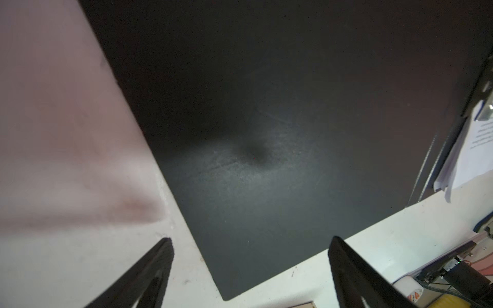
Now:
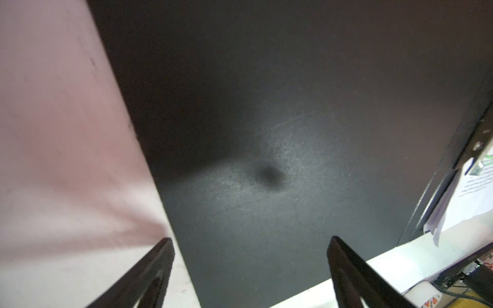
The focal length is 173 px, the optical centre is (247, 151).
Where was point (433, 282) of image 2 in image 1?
[416, 277]
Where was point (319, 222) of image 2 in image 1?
[302, 195]
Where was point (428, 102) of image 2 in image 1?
[410, 76]
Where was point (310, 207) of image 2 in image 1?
[293, 177]
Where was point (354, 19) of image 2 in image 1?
out of view
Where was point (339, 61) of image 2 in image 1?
[321, 16]
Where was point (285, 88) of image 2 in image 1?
[267, 38]
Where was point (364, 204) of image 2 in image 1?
[347, 181]
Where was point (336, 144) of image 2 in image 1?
[319, 109]
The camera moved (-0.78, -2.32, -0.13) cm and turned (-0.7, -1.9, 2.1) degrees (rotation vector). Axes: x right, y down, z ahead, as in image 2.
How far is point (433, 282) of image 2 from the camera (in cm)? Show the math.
Match in image 1: (416, 277)
Lens distortion: small, but non-square pixels can throw off triangulation
Estimated depth ≈ 40.2 cm
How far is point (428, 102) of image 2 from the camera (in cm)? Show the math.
Match in image 1: (410, 76)
Lens distortion: small, but non-square pixels can throw off triangulation
Estimated depth ≈ 11.8 cm
